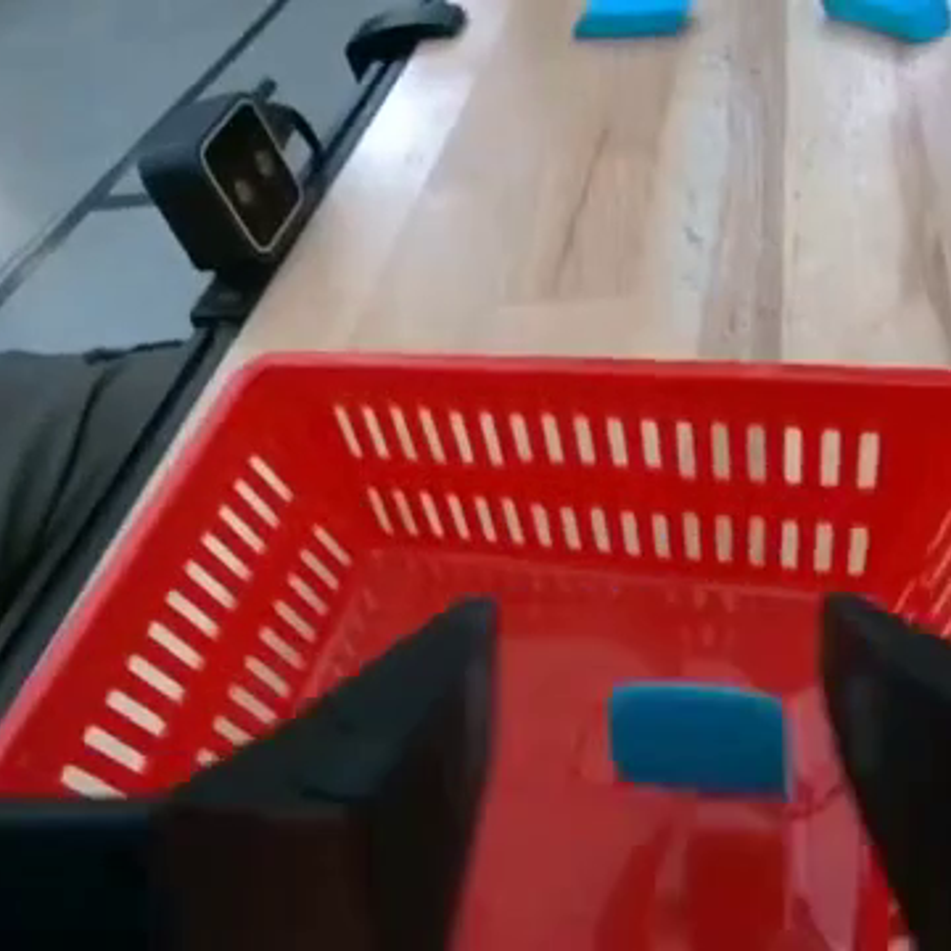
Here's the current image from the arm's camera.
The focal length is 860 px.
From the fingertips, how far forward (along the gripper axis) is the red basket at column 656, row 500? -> Approximately 0.074 metres.
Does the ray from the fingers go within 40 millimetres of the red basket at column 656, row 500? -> Yes.
